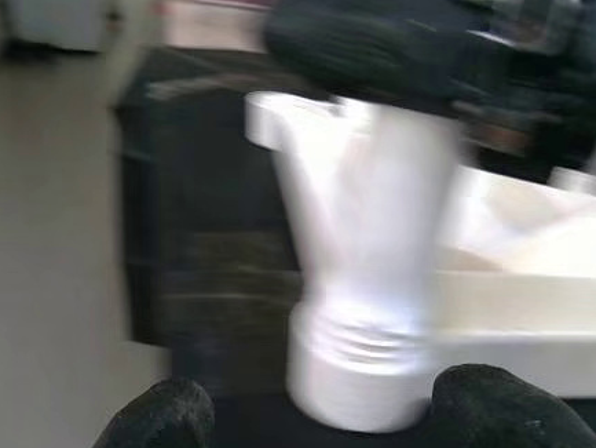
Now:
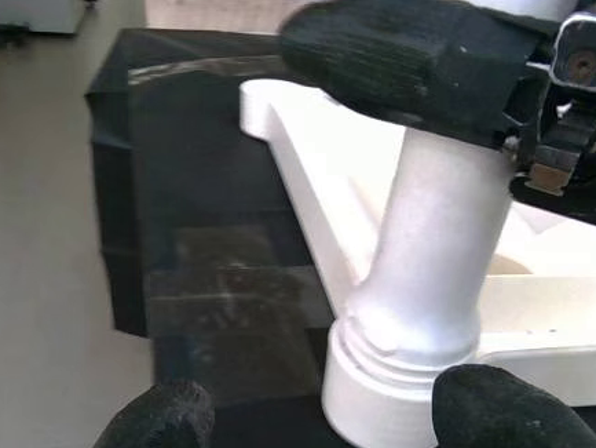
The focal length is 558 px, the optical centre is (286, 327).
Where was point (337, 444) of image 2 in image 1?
[333, 433]
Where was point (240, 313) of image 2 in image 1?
[247, 312]
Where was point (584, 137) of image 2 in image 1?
moved
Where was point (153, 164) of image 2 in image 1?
[170, 174]
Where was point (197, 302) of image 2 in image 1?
[207, 301]
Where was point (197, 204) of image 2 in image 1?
[210, 212]
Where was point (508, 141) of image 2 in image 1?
moved
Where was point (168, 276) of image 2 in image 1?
[180, 277]
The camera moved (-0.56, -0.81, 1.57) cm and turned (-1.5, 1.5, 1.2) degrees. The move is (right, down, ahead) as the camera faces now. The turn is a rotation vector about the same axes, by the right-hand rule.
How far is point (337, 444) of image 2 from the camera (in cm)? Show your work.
Same point in image 1: (333, 433)
Lens distortion: small
Without the rotation = (333, 433) rotated by (1.5, -1.5, -1.2) degrees = (320, 417)
Disparity in y = 417 - 444 = -27 px
Pixels from centre = 417 - 327 = 90 px
Depth = (focal length * move down - pixels from centre * move ahead) / disparity = (558 * (-0.81) - 90 * 1.57) / (-27) = (-451.98 - 141.3) / (-27) = -593.28 / (-27) = 22.0 cm
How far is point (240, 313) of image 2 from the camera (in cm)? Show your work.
Same point in image 1: (247, 312)
Lens distortion: small
Without the rotation = (247, 312) rotated by (1.5, -1.5, -1.2) degrees = (232, 298)
Disparity in y = 298 - 313 = -15 px
Pixels from centre = 298 - 327 = -29 px
Depth = (focal length * move down - pixels from centre * move ahead) / disparity = (558 * (-0.81) - (-29) * 1.57) / (-15) = (-451.98 - (-45.53)) / (-15) = -406.45 / (-15) = 27.1 cm
